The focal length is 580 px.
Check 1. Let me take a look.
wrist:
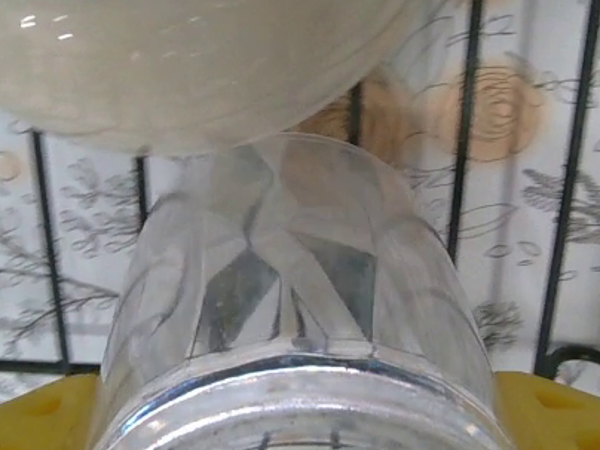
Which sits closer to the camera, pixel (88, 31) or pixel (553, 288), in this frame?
pixel (88, 31)
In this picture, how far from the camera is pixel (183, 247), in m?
around 0.088 m
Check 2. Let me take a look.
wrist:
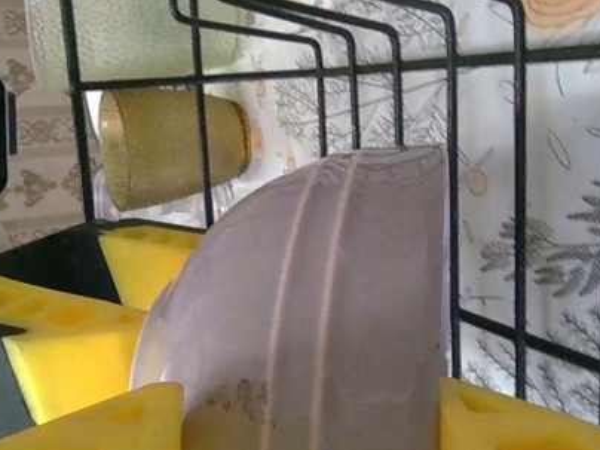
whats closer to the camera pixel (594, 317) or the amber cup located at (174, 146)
pixel (594, 317)
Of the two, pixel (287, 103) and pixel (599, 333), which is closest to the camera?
pixel (599, 333)
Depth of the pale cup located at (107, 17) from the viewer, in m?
around 0.296 m
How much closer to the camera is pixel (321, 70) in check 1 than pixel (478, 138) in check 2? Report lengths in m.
0.116 m
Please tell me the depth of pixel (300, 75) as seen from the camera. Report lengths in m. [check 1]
around 0.085 m
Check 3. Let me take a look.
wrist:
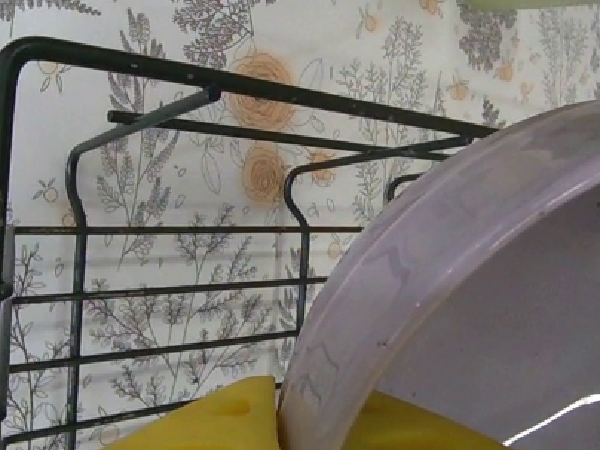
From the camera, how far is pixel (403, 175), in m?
around 0.362 m
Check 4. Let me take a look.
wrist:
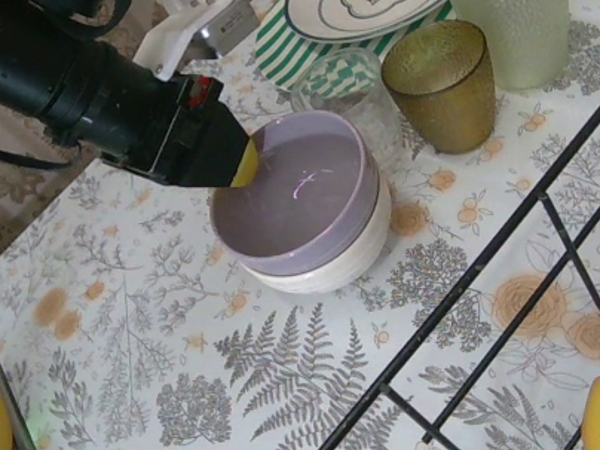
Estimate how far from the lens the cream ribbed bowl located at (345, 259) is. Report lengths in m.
around 0.361 m
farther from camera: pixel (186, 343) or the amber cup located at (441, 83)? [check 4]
pixel (186, 343)
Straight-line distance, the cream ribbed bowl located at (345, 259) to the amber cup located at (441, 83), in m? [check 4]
around 0.129 m
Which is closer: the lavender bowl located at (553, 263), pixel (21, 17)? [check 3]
the lavender bowl located at (553, 263)
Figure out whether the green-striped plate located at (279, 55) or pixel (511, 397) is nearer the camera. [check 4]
pixel (511, 397)
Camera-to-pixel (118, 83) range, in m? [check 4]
around 0.314 m
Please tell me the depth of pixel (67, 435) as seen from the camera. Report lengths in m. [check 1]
around 0.077 m
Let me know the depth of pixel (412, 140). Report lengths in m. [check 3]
around 0.364 m
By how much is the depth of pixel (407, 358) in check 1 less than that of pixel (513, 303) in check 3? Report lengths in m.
0.056 m
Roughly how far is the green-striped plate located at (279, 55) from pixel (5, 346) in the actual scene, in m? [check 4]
around 0.391 m
